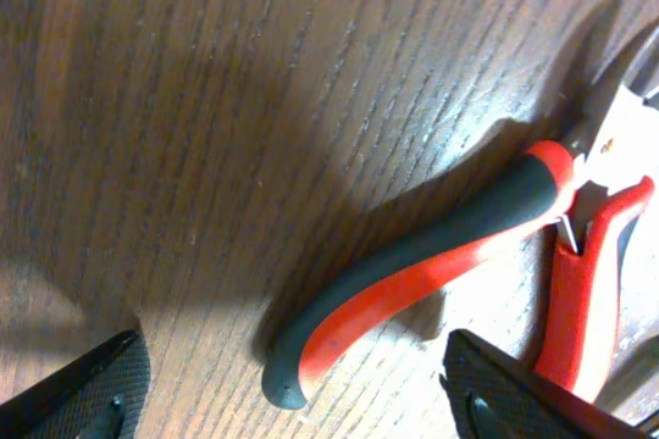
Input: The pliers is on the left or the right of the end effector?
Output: Right.
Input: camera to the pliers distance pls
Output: 0.074 metres.
